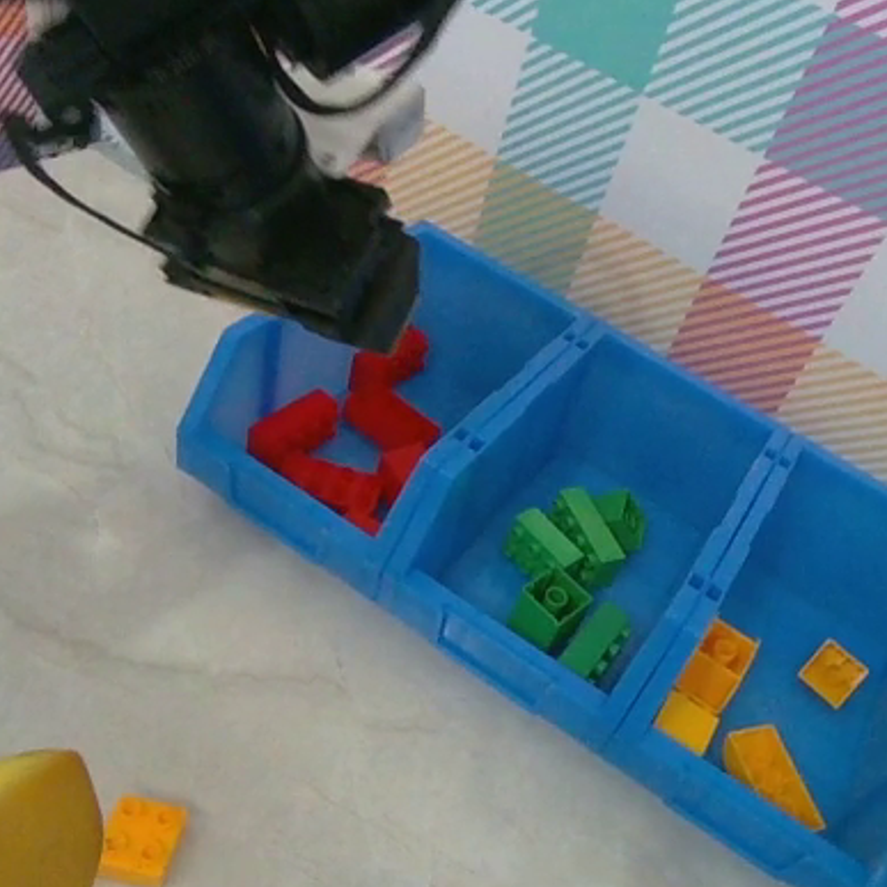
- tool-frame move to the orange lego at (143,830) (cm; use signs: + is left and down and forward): (18, 26, 22)
